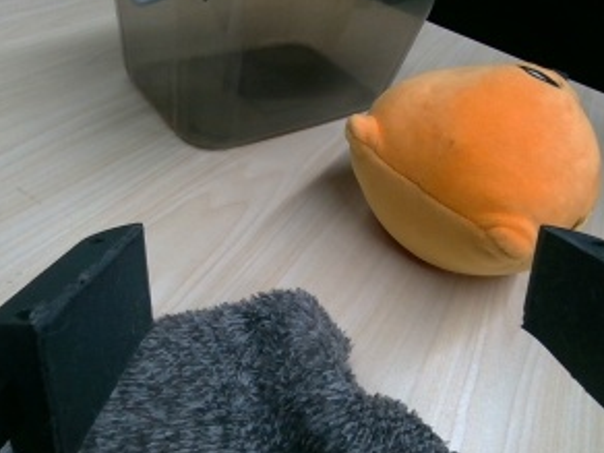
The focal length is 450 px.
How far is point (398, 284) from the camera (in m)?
0.252
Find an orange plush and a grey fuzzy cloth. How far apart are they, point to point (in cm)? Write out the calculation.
Orange plush: pixel (472, 139), depth ≈ 21.1 cm
Grey fuzzy cloth: pixel (238, 391), depth ≈ 17.4 cm
Offset in the image plane ≈ 14.8 cm
Depth offset = 21.1 - 17.4 = 3.7 cm
Total distance = √(offset in the image plane² + depth offset²) = √(14.8² + 3.7²) = 15.3 cm
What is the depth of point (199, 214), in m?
0.260
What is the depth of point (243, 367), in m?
0.182
